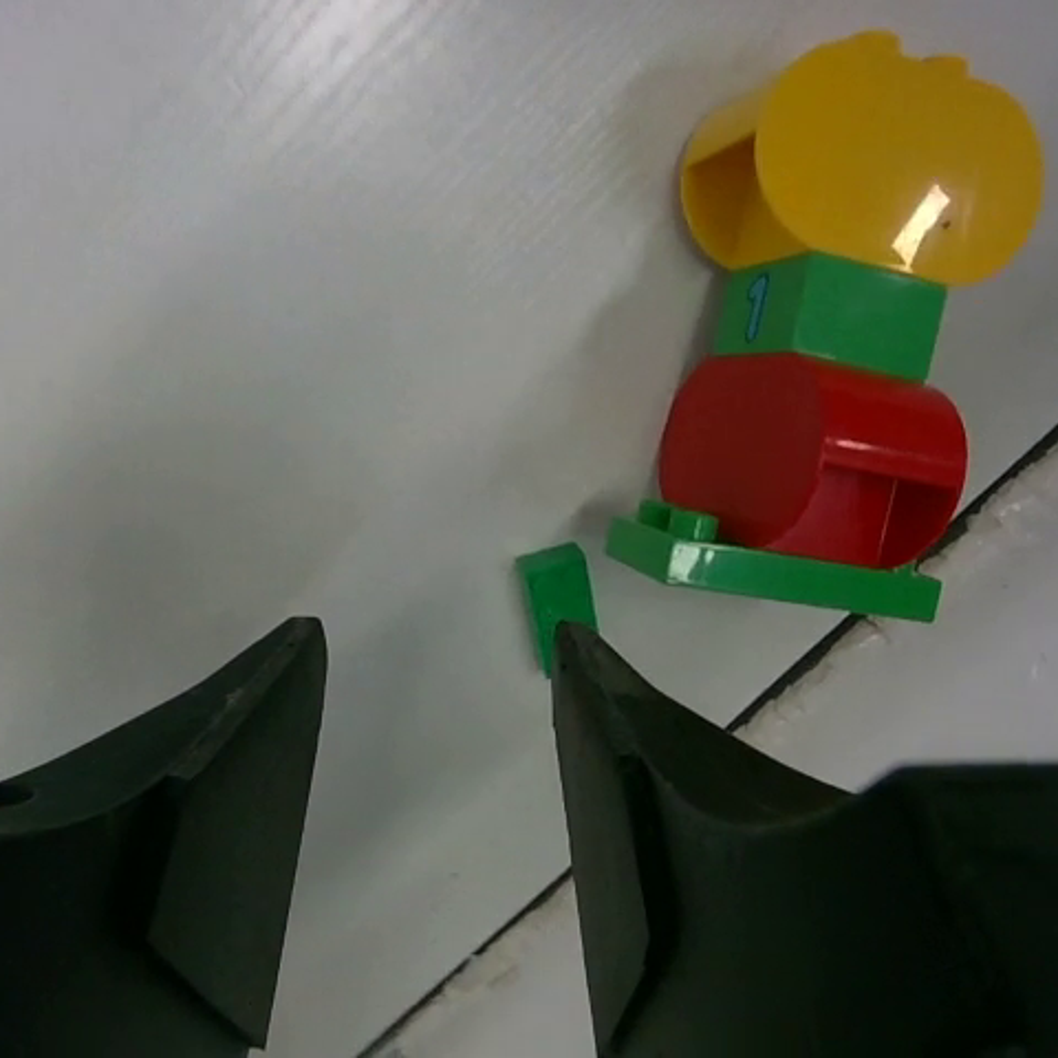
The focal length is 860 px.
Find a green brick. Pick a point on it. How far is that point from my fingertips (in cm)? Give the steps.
Where the fingertips would meet: at (435, 635), depth ≈ 14.9 cm
Green brick: at (827, 307), depth ≈ 16.4 cm
Forward = object depth - fingertip depth = 16.4 - 14.9 = 1.5 cm
Right of the fingertips ≈ 7.4 cm
Down from the fingertips ≈ -6.1 cm
Distance = sqrt(forward^2 + right^2 + down^2) = sqrt(1.5^2 + 7.4^2 + (-6.1)^2) = 9.7 cm
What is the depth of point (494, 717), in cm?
23.1
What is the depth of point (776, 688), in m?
0.24
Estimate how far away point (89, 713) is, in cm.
20.9
